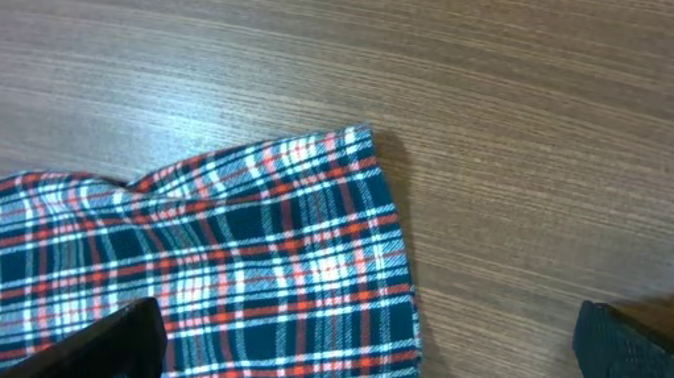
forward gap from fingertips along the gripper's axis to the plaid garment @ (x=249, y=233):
14 cm.
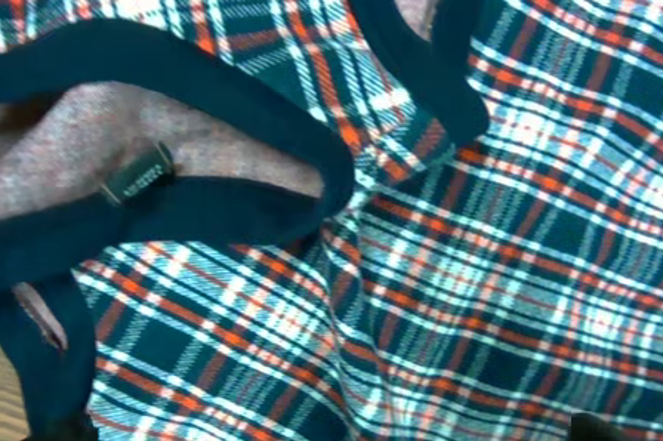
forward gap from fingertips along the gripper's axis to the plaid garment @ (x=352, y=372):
10 cm.
